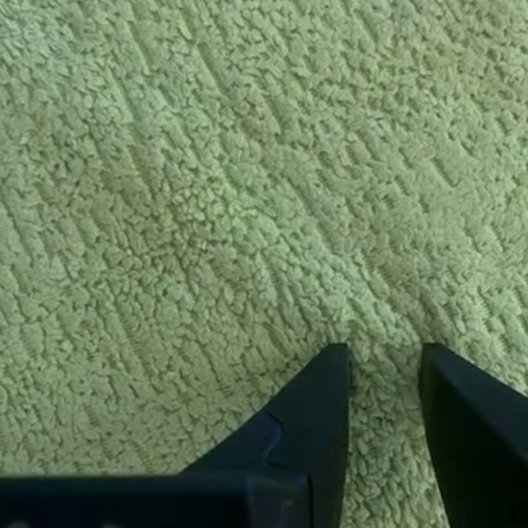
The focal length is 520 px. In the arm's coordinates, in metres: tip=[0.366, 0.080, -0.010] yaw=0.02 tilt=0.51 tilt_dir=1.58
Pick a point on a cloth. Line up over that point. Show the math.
Cloth: pixel (382, 360)
Spot straight below the gripper: (385, 366)
Offset right in the picture ≈ -0.001 m
Offset up in the picture ≈ 0.001 m
Picture right, in the arm's axes = (cos(yaw), sin(yaw)) = (cos(0.02), sin(0.02)) = (1.000, 0.020)
Picture up, in the arm's axes = (-sin(yaw), cos(yaw)) = (-0.020, 1.000)
Move = offset right · picture right + offset up · picture up = -0.001 · (1.000, 0.020) + 0.001 · (-0.020, 1.000) = (-0.001, 0.001) m
Goal = tip + move = (0.366, 0.080) + (-0.001, 0.001) = (0.365, 0.081) m
Distance to move = √((-0.001)² + 0.001²) = 0.001 m
Lined up already (within 0.02 m)? 0.001 < 0.02, so yes
